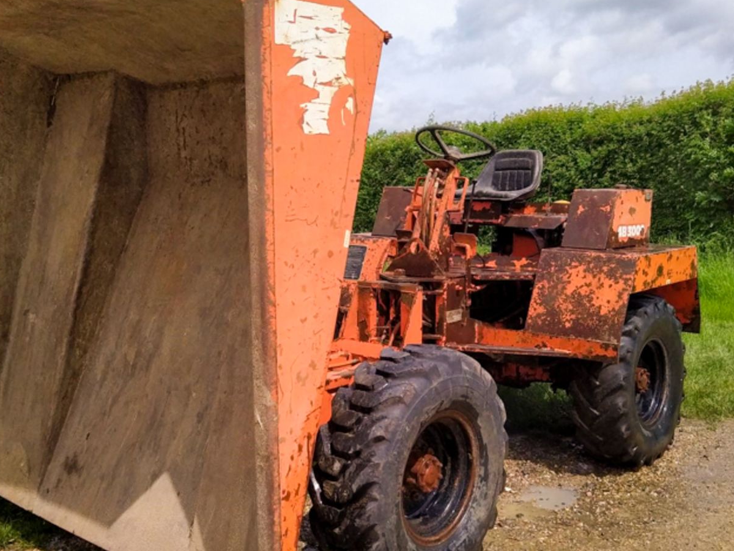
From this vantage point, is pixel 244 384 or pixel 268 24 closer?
pixel 268 24

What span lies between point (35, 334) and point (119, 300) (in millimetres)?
398

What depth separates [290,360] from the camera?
236 cm

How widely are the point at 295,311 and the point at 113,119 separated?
5.07 feet

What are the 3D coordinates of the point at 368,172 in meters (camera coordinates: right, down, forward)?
(0.02, -1.73, 13.98)

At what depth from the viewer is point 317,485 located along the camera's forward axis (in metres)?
2.66

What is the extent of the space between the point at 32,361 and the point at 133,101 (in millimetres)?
1184

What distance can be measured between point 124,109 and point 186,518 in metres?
1.70

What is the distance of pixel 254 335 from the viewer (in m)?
2.30

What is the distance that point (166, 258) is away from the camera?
342 cm

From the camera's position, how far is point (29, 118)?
11.6ft

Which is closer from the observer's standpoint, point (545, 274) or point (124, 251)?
point (124, 251)

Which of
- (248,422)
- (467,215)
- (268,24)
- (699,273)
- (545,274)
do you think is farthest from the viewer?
(699,273)

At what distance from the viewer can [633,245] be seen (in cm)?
504

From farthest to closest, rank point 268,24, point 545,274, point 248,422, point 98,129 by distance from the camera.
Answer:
point 545,274 → point 98,129 → point 248,422 → point 268,24

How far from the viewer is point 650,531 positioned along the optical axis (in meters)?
3.77

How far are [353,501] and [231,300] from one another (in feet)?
3.08

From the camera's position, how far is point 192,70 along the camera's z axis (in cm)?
329

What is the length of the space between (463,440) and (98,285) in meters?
1.65

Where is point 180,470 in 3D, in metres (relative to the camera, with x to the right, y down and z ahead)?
(-0.67, 0.70, 2.95)

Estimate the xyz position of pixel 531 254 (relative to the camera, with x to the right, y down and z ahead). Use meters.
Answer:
(1.04, -0.13, 5.26)

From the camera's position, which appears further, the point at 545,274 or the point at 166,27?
the point at 545,274

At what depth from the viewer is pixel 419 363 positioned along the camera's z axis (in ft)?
9.46
